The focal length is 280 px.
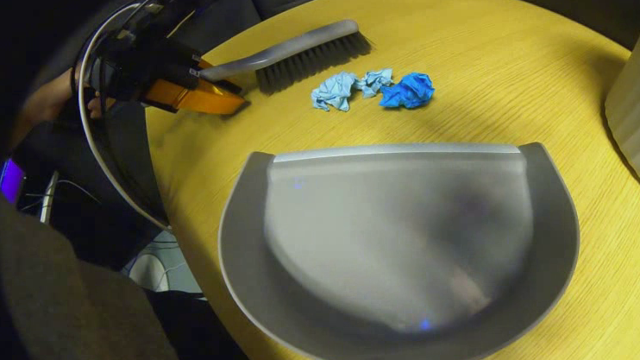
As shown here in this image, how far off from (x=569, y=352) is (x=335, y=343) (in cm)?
16.2

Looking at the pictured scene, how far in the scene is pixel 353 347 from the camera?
0.113 meters

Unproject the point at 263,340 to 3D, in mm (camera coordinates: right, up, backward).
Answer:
(-53, -134, -179)

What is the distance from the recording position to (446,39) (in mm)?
300

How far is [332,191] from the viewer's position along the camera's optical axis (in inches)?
7.20

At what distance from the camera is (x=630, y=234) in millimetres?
107

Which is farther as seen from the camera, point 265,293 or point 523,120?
point 523,120

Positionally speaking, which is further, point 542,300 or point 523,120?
point 523,120

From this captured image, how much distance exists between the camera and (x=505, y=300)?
0.353ft

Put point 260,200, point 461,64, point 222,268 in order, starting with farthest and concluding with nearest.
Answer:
point 461,64, point 260,200, point 222,268

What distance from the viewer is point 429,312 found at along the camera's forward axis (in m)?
0.125

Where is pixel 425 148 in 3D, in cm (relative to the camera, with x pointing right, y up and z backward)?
(6.7, 2.5, -17.0)

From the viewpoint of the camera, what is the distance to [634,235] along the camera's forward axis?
10.5 centimetres

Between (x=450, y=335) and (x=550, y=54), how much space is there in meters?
0.393

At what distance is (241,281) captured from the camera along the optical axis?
0.134 m

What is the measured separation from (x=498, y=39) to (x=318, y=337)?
0.423m

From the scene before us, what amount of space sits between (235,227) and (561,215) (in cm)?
18.9

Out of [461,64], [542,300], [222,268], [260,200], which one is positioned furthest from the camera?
[461,64]

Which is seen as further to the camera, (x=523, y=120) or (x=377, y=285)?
(x=523, y=120)

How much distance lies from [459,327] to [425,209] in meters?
0.083

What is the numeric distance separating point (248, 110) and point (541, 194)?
0.325 m

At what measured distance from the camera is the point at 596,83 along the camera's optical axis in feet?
0.627

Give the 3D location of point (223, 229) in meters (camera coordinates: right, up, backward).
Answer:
(-0.057, -0.029, -0.151)
